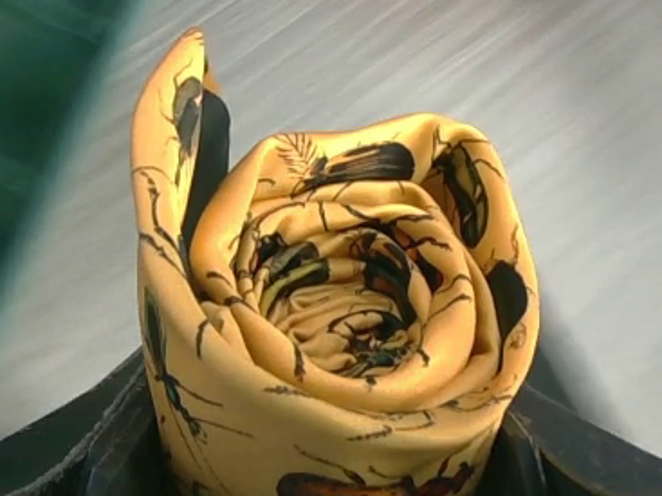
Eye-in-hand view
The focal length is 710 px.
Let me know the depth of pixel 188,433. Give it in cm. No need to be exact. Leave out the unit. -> 9
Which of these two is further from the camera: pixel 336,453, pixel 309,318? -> pixel 309,318
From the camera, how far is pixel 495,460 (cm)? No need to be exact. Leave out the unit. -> 10
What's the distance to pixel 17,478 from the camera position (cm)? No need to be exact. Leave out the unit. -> 7
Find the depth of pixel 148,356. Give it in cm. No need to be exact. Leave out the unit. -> 9
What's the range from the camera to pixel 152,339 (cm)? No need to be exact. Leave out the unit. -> 9
